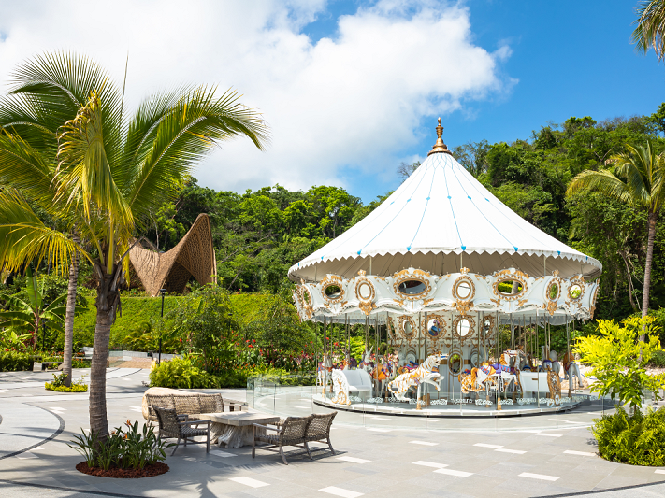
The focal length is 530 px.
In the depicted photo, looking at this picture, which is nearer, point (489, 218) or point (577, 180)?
point (489, 218)

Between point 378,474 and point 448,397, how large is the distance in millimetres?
8069

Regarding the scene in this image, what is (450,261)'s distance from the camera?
769 inches

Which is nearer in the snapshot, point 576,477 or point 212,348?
point 576,477

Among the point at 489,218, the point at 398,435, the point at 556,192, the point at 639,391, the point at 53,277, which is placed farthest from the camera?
the point at 556,192

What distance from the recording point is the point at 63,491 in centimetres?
593

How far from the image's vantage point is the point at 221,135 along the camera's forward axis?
7.85 meters

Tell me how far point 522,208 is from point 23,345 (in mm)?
30886

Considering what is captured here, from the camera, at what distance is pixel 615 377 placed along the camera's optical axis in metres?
8.59

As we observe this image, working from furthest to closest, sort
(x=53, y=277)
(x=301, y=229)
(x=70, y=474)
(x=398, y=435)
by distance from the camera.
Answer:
(x=301, y=229)
(x=53, y=277)
(x=398, y=435)
(x=70, y=474)

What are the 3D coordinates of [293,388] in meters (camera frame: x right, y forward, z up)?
(-1.13, 15.22, -4.00)

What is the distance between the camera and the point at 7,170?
740 centimetres

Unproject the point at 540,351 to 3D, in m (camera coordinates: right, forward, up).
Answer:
(13.16, 33.63, -6.52)

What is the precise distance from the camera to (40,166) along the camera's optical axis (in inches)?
295

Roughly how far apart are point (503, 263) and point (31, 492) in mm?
16612

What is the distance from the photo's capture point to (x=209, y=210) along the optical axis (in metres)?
54.8

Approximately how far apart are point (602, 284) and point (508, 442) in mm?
25303

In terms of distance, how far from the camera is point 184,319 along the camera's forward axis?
827 inches

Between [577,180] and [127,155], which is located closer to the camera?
[127,155]

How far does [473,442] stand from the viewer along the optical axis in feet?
32.5

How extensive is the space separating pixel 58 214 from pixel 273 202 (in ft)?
164

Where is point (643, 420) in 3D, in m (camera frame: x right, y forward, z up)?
(4.89, 8.36, -2.71)

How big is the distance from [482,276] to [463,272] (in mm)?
459
